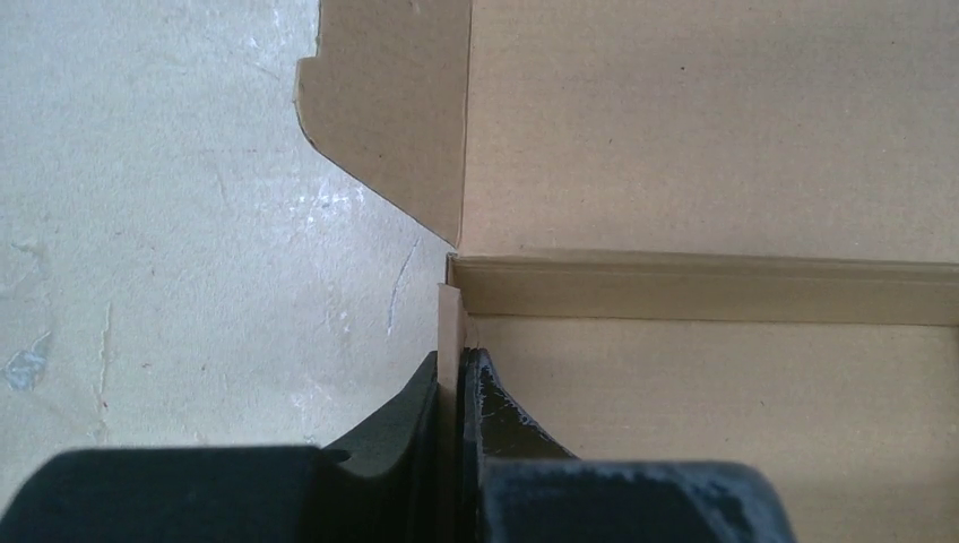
Question: I need to line up with the cardboard located at (601,136). How far sideways? Use a full sentence.
Answer: Laterally, the cardboard located at (601,136) lies away from the gripper tips by 3.8 centimeters right.

Question: After a 6 centimeters push forward along its pointing axis, is the end effector still shy of the cardboard located at (601,136)?
Answer: Nope

